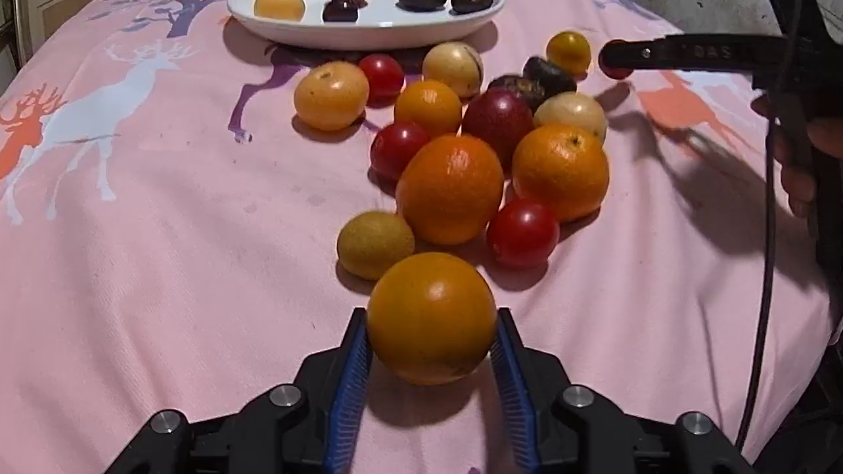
The red tomato @ (525, 231) is the target. Does the white oval plate @ (386, 26) need to go farther from the camera or closer to it to reach it? Answer with one word.
closer
Taking the white oval plate @ (386, 26) as the fixed target, in which direction, right or left, must the red tomato @ (525, 231) travel within the frame?
left
In this wrist-camera image, is the orange-yellow fruit @ (430, 311) farther from the camera than the white oval plate @ (386, 26) or closer to it?
closer
In this photo, which way must the orange-yellow fruit @ (430, 311) travel vertically to reach the white oval plate @ (386, 26): up or down?
up
